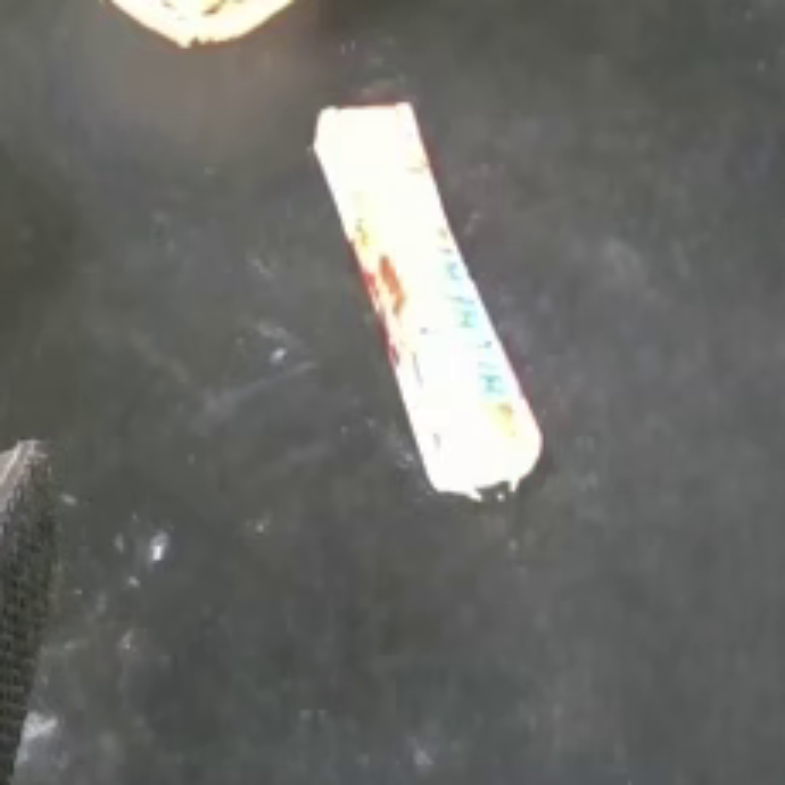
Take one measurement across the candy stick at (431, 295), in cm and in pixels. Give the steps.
Real size ≈ 2.9 cm
Edges: (377, 314), (474, 281)
Apparent size = √((474 - 377)² + (314 - 281)²) = 102 px
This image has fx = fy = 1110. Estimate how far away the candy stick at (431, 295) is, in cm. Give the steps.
Distance = focal length × real size / apparent size = 1110 × 2.9 / 102 = 31.6 cm
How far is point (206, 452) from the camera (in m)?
0.305
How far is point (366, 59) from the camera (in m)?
0.378
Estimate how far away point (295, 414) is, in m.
0.314
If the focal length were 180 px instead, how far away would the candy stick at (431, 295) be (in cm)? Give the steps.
Distance = focal length × real size / apparent size = 180 × 2.9 / 102 = 5.1 cm
